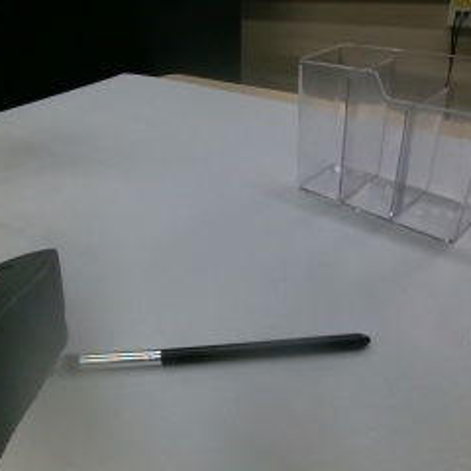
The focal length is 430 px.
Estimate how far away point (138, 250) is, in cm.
29.1
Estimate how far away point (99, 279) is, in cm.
26.8
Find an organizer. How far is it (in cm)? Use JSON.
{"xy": [407, 110], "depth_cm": 25.2}
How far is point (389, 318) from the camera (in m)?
0.224
